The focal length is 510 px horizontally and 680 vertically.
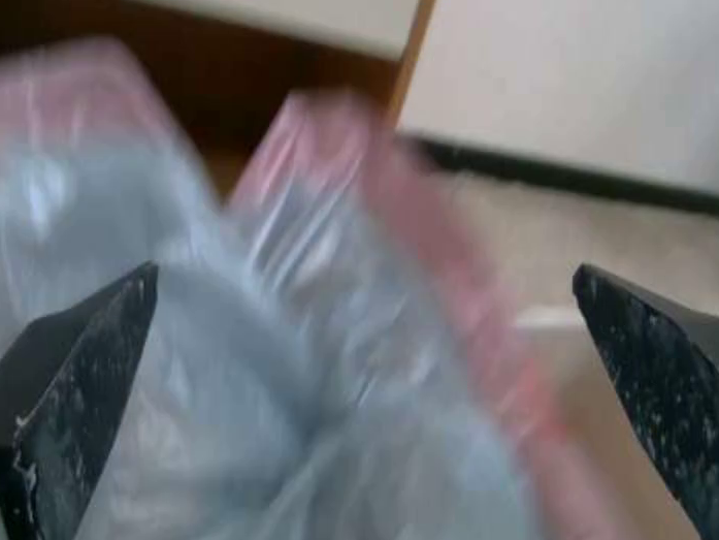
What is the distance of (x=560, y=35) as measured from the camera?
880mm

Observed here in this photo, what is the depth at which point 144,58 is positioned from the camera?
0.627 meters

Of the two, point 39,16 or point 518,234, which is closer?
point 39,16

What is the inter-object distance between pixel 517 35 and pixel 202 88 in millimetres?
523

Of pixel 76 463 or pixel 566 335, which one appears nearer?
pixel 76 463

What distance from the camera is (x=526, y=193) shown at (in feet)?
3.241

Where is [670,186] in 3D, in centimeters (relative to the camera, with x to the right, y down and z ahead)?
(70.2, -14.2, 118.7)

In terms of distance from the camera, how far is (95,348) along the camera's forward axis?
88 mm

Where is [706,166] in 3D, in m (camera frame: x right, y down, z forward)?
(0.779, -0.175, 1.186)

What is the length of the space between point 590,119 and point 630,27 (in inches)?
5.53

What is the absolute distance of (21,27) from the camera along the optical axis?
560 mm

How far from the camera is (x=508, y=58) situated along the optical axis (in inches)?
34.42

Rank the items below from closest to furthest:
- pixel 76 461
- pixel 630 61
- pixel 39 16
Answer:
pixel 76 461
pixel 39 16
pixel 630 61

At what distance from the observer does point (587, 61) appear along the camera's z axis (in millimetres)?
927

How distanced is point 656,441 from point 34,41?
0.699 metres

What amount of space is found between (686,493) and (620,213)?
3.604 ft

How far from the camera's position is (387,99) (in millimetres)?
440

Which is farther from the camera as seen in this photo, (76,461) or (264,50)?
(264,50)

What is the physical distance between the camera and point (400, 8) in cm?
39.0

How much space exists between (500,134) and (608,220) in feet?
0.860

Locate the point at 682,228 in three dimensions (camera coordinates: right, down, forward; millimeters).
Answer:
(699, -67, 1139)

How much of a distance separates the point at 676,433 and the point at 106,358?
0.352 feet

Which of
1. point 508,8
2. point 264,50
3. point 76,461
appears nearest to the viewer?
point 76,461
